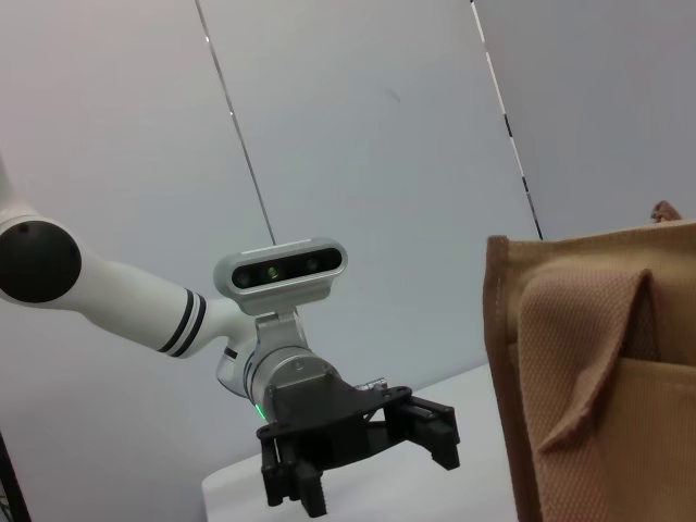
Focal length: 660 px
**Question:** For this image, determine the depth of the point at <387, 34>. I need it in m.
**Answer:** 1.009m

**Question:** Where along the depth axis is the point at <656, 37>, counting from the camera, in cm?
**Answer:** 75.8cm

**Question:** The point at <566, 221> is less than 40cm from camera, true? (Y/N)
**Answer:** N

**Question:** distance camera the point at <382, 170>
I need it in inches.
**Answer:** 39.7in

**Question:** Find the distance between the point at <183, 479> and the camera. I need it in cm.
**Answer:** 93.7cm

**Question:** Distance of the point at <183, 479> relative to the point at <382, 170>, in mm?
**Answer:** 535mm

